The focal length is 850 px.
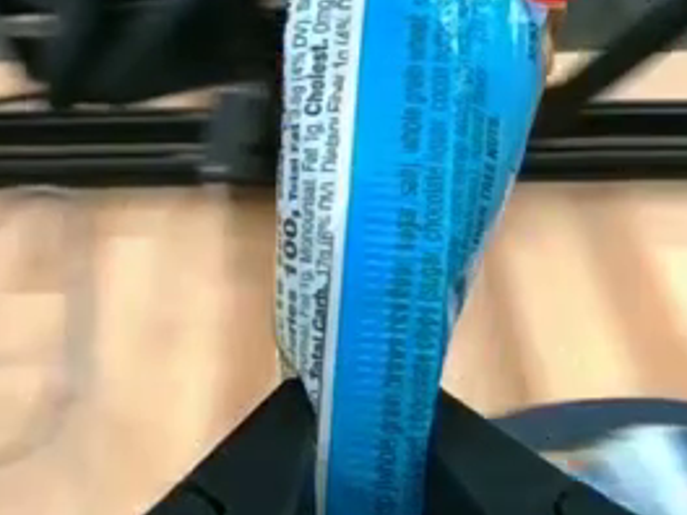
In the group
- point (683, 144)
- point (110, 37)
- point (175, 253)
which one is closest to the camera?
point (110, 37)

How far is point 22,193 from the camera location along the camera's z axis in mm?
576

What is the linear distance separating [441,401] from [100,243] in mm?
473

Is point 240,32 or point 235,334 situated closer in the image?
point 240,32

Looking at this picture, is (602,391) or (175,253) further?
(175,253)

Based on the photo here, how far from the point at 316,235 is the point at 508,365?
1.269ft

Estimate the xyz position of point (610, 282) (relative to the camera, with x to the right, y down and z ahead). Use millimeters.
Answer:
(158, 15, 515)

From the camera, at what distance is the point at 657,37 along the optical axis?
1.735 feet

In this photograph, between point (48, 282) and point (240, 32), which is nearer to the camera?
point (240, 32)

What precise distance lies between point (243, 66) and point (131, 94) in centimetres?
5.6

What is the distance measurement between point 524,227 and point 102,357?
0.911 ft

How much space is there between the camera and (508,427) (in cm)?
42.3

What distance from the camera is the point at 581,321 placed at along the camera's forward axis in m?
0.488

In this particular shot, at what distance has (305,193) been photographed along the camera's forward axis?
92mm

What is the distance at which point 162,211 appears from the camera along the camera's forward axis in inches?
22.15

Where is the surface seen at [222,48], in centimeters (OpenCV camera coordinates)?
(-5.1, -8.7, 34.9)

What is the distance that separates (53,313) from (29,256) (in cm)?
6.0

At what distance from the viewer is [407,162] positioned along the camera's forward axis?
0.288 ft

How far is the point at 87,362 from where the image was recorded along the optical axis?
45.5 centimetres

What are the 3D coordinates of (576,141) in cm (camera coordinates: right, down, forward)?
(16.1, -8.0, 60.0)

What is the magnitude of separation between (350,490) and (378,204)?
0.030 m

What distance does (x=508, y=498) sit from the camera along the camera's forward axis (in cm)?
7.3

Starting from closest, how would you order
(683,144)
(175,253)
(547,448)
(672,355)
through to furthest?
(547,448) → (672,355) → (175,253) → (683,144)
